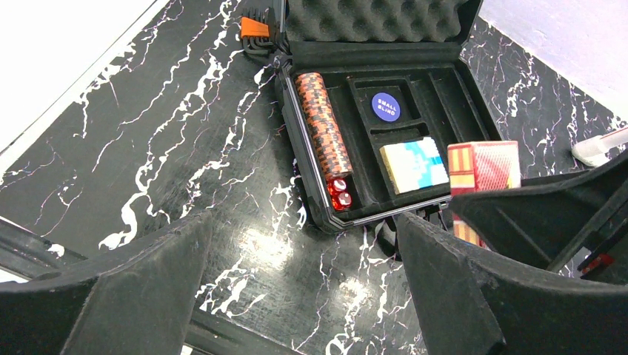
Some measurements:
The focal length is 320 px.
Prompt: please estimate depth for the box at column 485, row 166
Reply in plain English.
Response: I'd estimate 23.4 centimetres.

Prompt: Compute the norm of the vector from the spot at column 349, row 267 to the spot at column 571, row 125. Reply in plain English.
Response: approx 59.2 centimetres

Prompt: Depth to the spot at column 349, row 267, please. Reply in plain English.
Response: Approximately 38.4 centimetres.

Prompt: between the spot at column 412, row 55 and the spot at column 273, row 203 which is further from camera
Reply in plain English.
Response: The spot at column 412, row 55 is farther.

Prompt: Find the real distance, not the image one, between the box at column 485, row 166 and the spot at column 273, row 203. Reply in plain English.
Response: I get 22.6 centimetres.

